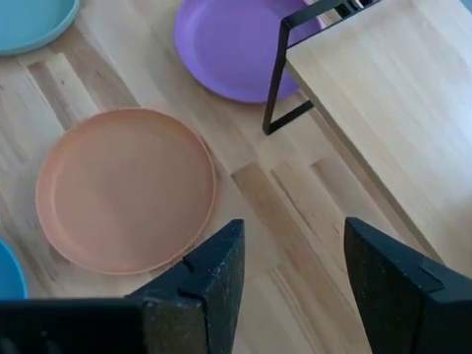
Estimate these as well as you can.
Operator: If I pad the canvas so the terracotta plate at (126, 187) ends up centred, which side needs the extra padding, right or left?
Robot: left
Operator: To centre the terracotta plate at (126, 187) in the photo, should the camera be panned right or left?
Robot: left
